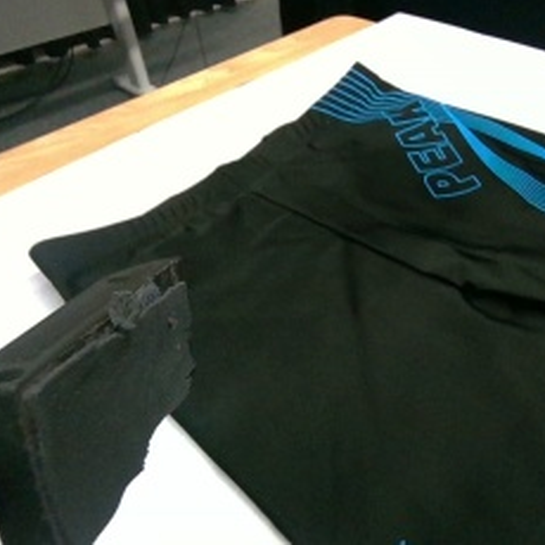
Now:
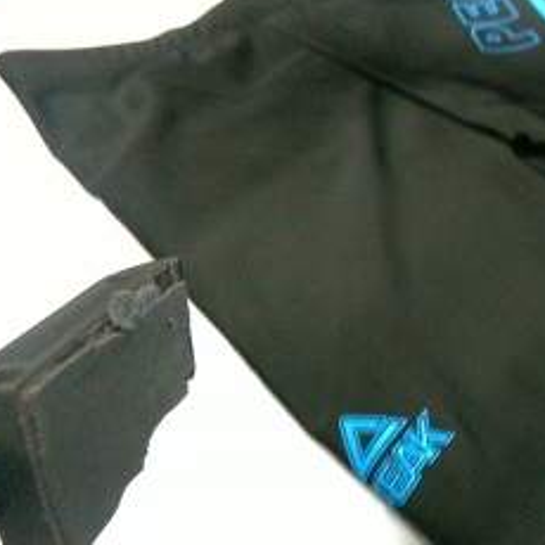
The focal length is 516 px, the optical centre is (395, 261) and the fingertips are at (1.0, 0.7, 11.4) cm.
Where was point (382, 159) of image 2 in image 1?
[356, 314]
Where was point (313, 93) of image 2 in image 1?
[295, 254]
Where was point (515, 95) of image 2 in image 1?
[462, 243]
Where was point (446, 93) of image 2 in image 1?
[405, 246]
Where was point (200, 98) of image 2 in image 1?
[202, 267]
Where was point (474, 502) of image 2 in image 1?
out of view
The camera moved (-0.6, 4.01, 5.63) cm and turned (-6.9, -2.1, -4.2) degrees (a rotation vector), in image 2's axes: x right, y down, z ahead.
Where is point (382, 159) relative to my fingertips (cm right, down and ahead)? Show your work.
In image 1: (356, 314)
Lens distortion: small
With the camera's turn undone = (356, 314) rotated by (6.9, 2.1, 4.2) degrees = (374, 249)
Disparity in y = 249 - 159 = 90 px
Pixels from centre = 249 - 261 = -12 px
Depth = (focal length * move down - pixels from centre * move ahead) / disparity = (516 * 4.01 - (-12) * 5.63) / 90 = (2069.16 - (-67.56)) / 90 = 2136.72 / 90 = 23.7 cm
Right of the camera = (x - centre x) * depth / focal length = (382 - 395) * 23.7 / 516 = -0.6 cm
Down from the camera = (y - centre y) * depth / focal length = (159 - 261) * 23.7 / 516 = -4.7 cm
Offset = (right, down, depth) - fingertips = (-0.6, -4.7, 23.7) - (1.0, 0.7, 11.4) = (-1.6, -5.4, 12.3) cm
If I closed now, would that point be between the fingertips? no
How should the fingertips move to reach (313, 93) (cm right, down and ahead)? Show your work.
In image 1: (295, 254)
Lens distortion: small
With the camera's turn undone = (295, 254) rotated by (6.9, 2.1, 4.2) degrees = (317, 185)
Disparity in y = 185 - 93 = 92 px
Pixels from centre = 185 - 261 = -76 px
Depth = (focal length * move down - pixels from centre * move ahead) / disparity = (516 * 4.01 - (-76) * 5.63) / 92 = (2069.16 - (-427.88)) / 92 = 2497.04 / 92 = 27.1 cm
Right of the camera = (x - centre x) * depth / focal length = (313 - 395) * 27.1 / 516 = -4.3 cm
Down from the camera = (y - centre y) * depth / focal length = (93 - 261) * 27.1 / 516 = -8.8 cm
Offset = (right, down, depth) - fingertips = (-4.3, -8.8, 27.1) - (1.0, 0.7, 11.4) = (-5.3, -9.5, 15.7) cm
If I closed now, would that point be between the fingertips? no
